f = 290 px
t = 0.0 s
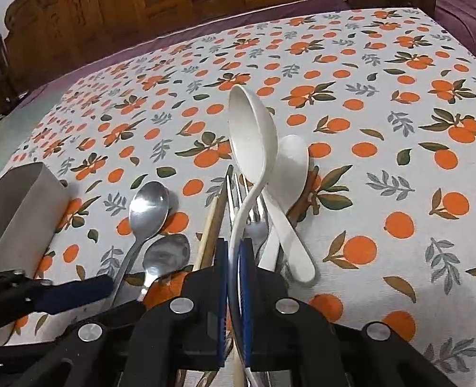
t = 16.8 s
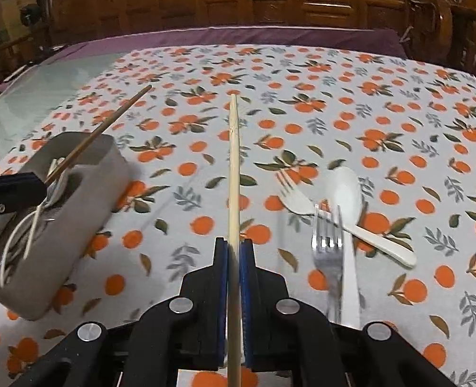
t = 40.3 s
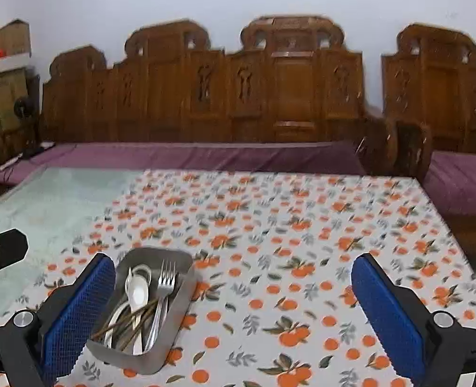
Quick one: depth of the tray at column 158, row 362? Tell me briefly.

32.0 cm.

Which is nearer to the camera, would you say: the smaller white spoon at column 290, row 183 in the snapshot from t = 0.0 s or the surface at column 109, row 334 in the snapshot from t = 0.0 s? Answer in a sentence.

It's the surface at column 109, row 334 in the snapshot from t = 0.0 s.

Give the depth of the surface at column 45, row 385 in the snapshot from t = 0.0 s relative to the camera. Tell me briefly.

Around 4.6 cm.

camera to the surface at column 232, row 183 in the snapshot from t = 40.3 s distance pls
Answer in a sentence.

I'd say 80.6 cm.

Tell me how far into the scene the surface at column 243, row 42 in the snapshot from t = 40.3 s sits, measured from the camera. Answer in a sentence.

The camera is 135.0 cm from the surface at column 243, row 42 in the snapshot from t = 40.3 s.

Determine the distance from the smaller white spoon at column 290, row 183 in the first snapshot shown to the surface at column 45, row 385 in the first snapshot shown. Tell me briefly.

Somewhere around 19.3 cm.

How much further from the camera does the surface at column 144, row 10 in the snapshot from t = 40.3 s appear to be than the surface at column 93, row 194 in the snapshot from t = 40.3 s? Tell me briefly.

60.4 cm more distance.

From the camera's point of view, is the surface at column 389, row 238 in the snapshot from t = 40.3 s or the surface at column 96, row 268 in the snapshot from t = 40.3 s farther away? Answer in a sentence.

It would be the surface at column 389, row 238 in the snapshot from t = 40.3 s.

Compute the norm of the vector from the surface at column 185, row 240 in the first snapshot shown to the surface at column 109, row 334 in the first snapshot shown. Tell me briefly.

Roughly 15.1 cm in a straight line.

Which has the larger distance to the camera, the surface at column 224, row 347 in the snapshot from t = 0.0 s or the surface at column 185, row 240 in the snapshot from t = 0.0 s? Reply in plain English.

The surface at column 185, row 240 in the snapshot from t = 0.0 s, by depth.

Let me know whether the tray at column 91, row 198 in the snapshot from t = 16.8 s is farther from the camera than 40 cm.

nope

